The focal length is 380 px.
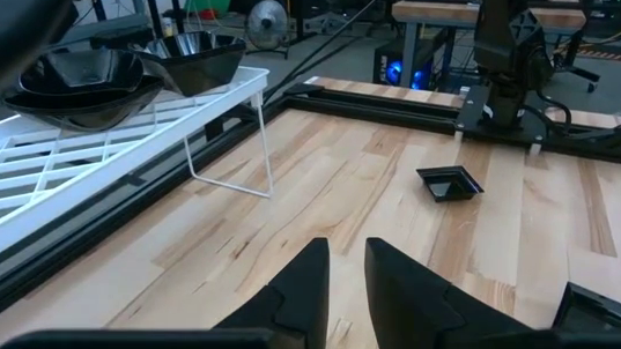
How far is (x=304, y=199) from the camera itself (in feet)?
1.515

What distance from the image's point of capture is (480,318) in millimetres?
60

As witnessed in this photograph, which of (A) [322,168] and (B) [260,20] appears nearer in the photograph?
(A) [322,168]

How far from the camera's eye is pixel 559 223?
403 millimetres

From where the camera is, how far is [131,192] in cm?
45.4

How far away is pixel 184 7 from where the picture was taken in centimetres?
483.4

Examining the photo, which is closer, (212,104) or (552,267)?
(212,104)

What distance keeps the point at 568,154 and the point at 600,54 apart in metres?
3.771

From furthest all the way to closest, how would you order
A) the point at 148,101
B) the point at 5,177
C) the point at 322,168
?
1. the point at 322,168
2. the point at 148,101
3. the point at 5,177

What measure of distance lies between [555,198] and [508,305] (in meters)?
0.199

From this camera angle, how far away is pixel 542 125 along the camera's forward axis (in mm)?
547

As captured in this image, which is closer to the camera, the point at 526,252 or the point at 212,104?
the point at 212,104

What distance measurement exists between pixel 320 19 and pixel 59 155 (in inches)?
188.94

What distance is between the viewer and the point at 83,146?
11.41 inches

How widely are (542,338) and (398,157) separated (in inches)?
20.43

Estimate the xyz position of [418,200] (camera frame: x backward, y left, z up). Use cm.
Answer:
(-45.0, -13.0, -3.2)

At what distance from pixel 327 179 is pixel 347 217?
8.7cm

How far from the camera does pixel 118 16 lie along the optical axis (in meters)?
3.476

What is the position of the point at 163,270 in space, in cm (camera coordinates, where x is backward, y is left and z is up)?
(-36.6, 14.5, -9.6)

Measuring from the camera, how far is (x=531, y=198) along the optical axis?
445 mm

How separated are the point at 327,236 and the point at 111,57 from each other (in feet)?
0.896

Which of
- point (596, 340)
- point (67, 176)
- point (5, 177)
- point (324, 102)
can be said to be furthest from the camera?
point (324, 102)

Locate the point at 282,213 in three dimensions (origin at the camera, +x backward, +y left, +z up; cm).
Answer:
(-44.0, 3.2, -4.6)
